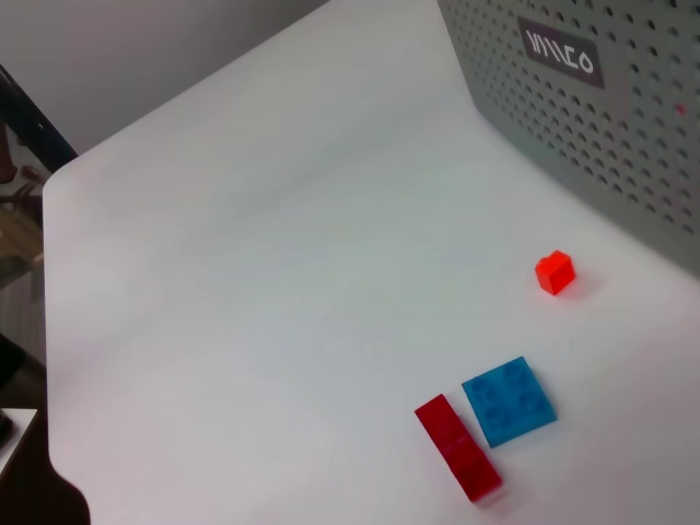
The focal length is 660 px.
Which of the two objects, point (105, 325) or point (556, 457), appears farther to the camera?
point (105, 325)

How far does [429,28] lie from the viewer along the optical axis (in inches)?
22.23

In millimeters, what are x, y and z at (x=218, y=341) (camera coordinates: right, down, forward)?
(-86, 47, 412)

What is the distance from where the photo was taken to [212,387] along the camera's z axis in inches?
15.25

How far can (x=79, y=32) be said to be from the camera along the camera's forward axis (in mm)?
756

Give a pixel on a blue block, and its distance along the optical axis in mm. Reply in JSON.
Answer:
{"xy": [508, 400], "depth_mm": 295}

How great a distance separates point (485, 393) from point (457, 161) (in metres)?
0.18

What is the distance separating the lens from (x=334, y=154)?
0.50 metres

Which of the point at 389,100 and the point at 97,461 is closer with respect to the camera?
the point at 97,461

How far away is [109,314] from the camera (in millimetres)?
479

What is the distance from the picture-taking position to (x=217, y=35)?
793 mm

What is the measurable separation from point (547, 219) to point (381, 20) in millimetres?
326

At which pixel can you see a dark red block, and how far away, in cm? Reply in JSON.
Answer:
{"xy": [458, 447], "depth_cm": 28.9}

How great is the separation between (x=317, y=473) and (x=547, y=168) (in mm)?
207

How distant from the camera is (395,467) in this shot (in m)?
0.30

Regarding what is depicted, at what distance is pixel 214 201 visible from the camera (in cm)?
52.3

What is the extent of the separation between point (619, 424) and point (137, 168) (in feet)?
1.59

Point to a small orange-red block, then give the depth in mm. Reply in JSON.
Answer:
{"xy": [556, 271], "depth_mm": 325}

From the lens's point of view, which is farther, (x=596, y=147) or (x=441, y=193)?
(x=441, y=193)

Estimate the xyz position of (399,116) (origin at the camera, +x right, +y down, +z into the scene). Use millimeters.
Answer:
(32, -112, 496)
